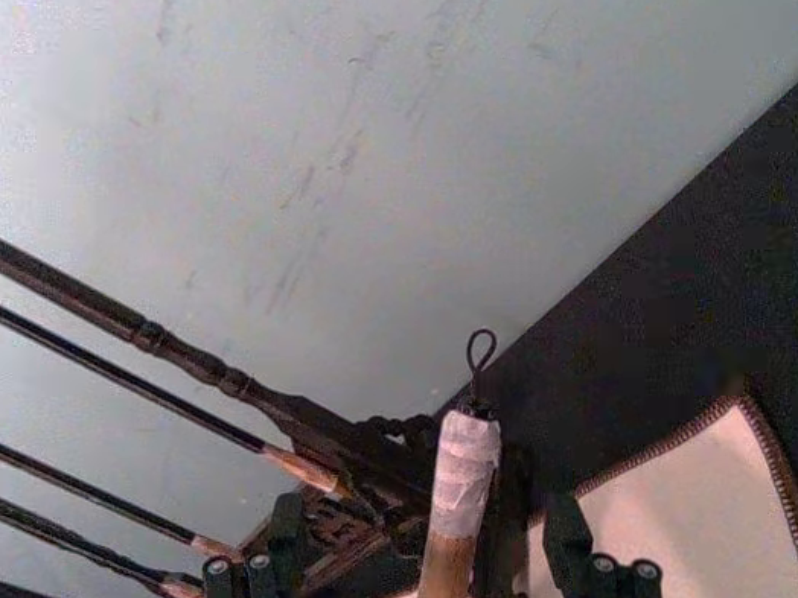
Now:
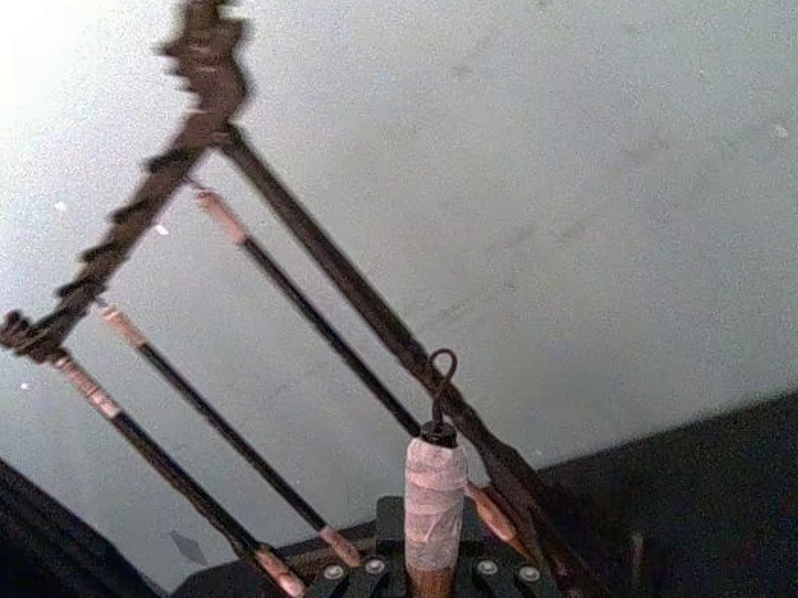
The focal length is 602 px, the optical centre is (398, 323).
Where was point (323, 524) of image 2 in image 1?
[192, 535]
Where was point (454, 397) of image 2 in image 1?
[213, 364]
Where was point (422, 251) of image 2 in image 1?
[227, 231]
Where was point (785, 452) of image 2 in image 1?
[618, 308]
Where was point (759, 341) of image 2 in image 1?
[569, 206]
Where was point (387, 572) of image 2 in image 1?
on the gripper
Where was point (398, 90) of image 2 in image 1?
[120, 77]
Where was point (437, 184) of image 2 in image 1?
[205, 159]
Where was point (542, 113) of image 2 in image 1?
[259, 49]
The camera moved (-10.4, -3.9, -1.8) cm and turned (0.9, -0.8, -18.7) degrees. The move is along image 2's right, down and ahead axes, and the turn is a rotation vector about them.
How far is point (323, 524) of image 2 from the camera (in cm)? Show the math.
In image 1: (192, 535)
Lens distortion: small
Without the rotation = (192, 535) rotated by (-0.9, 0.8, 18.7) degrees = (142, 468)
Shift in x = 142 - 323 = -181 px
Pixels from centre = 142 - 398 = -256 px
Depth = (focal length × move right - pixels from centre × move ahead) / shift = (602 × (-10.4) - (-256) × (-1.8)) / (-181) = (-6260.8 - 460.8) / (-181) = -6721.6 / (-181) = 37.1 cm
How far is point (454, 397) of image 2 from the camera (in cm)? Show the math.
In image 1: (213, 364)
Lens distortion: small
Without the rotation = (213, 364) rotated by (-0.9, 0.8, 18.7) degrees = (217, 313)
Shift in x = 217 - 454 = -237 px
Pixels from centre = 217 - 398 = -181 px
Depth = (focal length × move right - pixels from centre × move ahead) / shift = (602 × (-10.4) - (-181) × (-1.8)) / (-237) = (-6260.8 - 325.8) / (-237) = -6586.6 / (-237) = 27.8 cm
